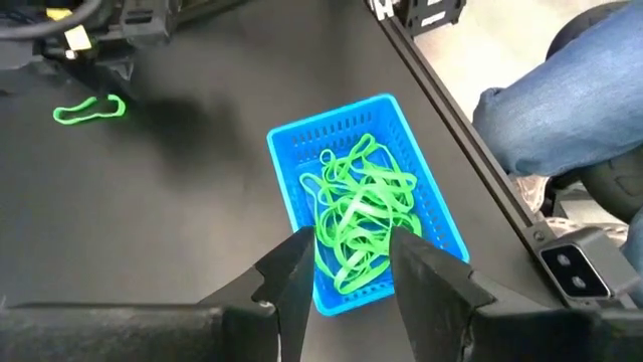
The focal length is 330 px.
From the fingertips, how far forward (along the gripper axis) is the blue basket in centimetres? Reply in plain English. (Use "can't see it" if it's out of view.) Answer: The forward distance from the fingertips along the gripper's pointing direction to the blue basket is 19.8 cm.
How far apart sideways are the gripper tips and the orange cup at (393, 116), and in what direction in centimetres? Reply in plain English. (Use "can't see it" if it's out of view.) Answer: can't see it
